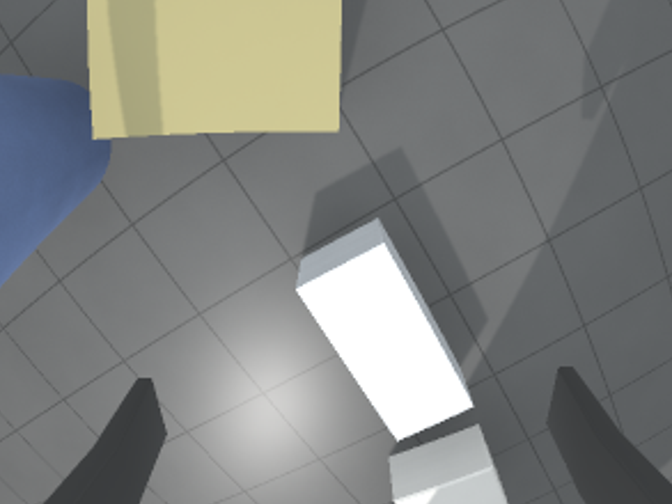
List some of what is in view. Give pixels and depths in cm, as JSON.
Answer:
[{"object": "block", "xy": [384, 331], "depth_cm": 18.0}]

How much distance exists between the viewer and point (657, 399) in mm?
224

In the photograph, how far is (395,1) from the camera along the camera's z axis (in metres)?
0.168

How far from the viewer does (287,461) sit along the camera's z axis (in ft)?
0.774

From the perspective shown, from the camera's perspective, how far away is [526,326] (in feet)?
0.689

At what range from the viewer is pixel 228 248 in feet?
0.654

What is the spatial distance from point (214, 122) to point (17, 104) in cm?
5.5

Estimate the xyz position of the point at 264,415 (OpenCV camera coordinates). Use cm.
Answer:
(-3.2, 7.2, 22.6)

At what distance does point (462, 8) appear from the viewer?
168mm

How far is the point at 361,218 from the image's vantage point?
19.5 centimetres

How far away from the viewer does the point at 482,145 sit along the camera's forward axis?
185 mm

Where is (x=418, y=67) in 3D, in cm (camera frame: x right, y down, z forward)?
(2.8, -6.4, 17.6)

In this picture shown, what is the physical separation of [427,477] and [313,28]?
0.181 meters

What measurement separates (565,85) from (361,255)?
98mm
